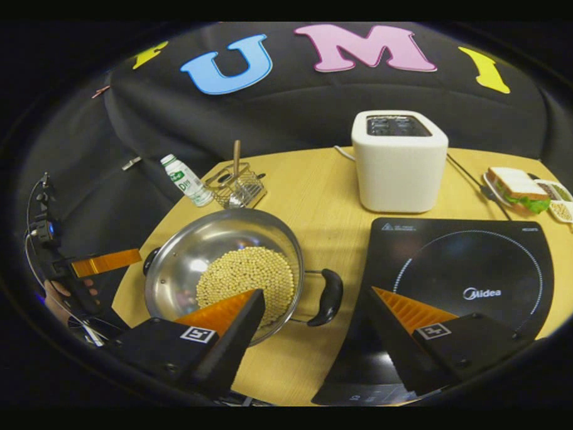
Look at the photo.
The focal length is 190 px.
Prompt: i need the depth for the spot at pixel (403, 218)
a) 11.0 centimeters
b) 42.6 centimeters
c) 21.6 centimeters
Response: c

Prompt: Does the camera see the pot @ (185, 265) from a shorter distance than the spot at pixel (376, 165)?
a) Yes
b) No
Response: b

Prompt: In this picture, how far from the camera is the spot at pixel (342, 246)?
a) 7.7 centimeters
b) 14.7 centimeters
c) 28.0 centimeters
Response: c

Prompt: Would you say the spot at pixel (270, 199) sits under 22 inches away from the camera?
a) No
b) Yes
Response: b

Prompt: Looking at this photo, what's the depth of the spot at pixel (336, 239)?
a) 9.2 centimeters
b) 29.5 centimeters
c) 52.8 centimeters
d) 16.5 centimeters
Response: b

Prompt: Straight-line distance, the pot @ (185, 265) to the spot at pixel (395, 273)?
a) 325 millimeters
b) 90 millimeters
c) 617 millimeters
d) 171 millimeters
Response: a

